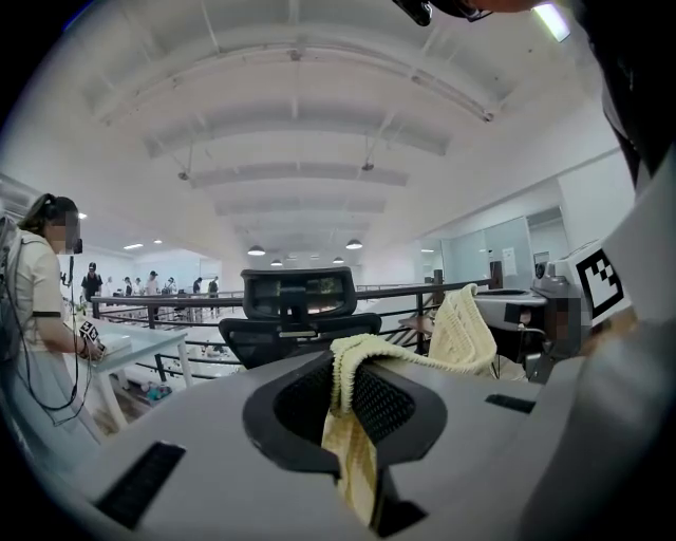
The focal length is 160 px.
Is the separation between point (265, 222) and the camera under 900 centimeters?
Yes.
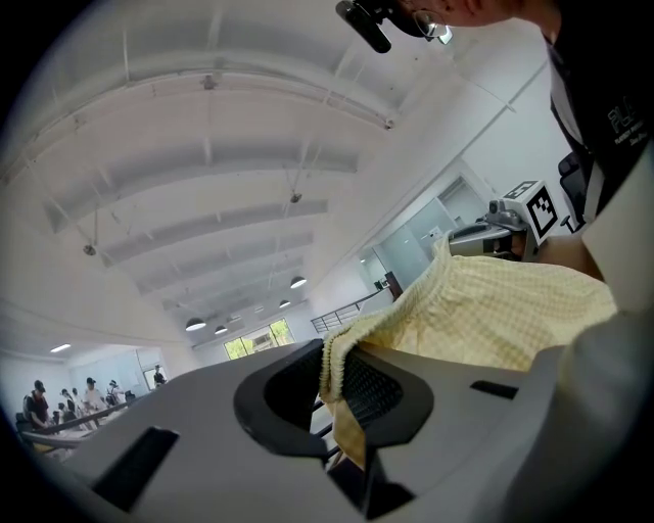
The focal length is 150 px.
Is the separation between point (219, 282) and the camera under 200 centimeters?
No.
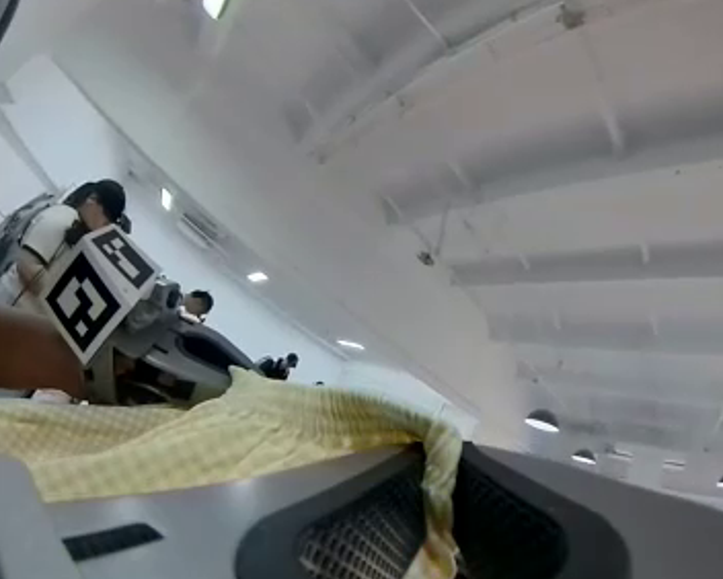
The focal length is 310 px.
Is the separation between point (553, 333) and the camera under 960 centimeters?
Yes.
